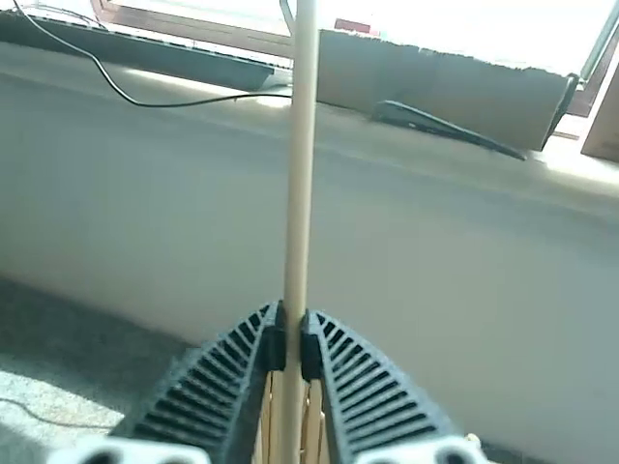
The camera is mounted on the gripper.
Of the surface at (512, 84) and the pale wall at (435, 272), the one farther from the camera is the pale wall at (435, 272).
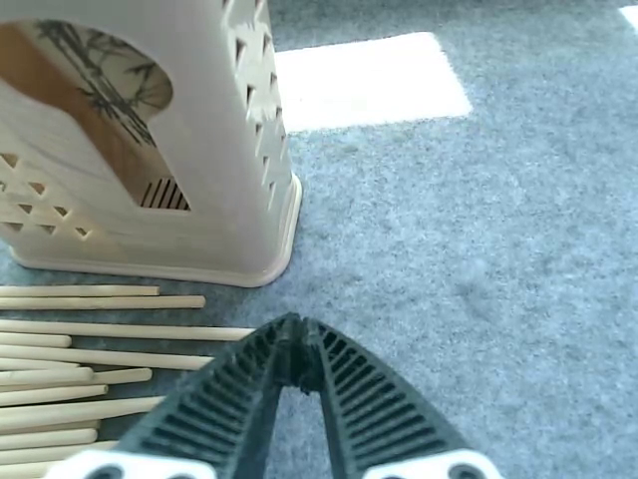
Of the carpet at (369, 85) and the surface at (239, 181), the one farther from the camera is the carpet at (369, 85).
